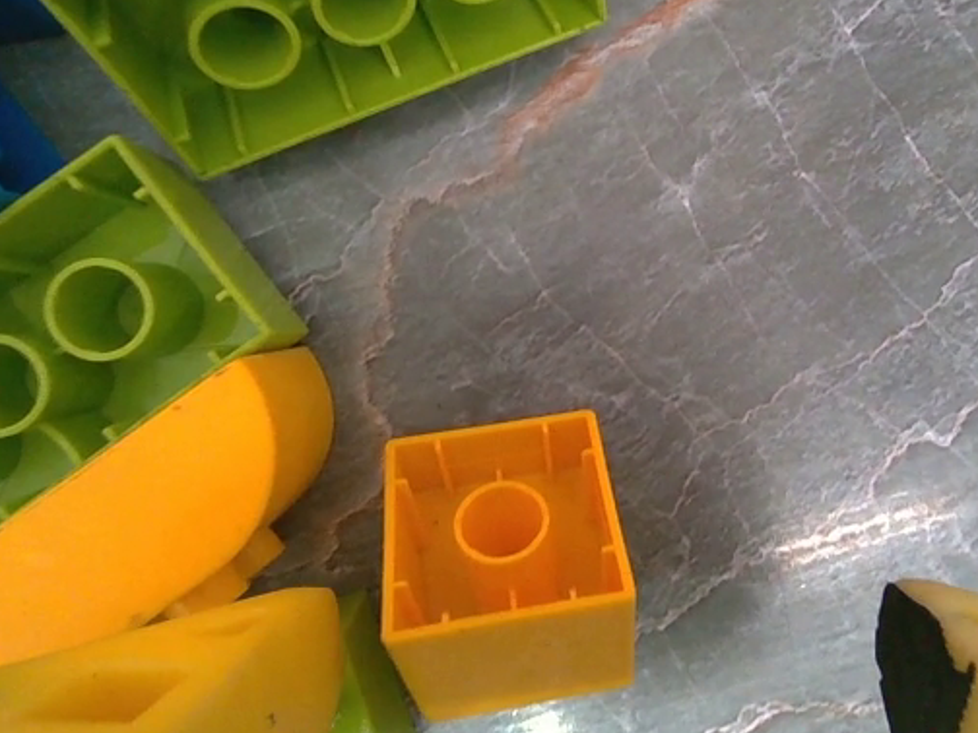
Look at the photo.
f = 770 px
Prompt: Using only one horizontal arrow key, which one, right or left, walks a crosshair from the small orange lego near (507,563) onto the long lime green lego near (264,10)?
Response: Left.

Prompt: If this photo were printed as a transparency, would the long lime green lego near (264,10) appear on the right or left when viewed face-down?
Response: Right.

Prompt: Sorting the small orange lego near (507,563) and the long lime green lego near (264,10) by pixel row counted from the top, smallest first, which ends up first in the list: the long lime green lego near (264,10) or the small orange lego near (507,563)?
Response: The long lime green lego.

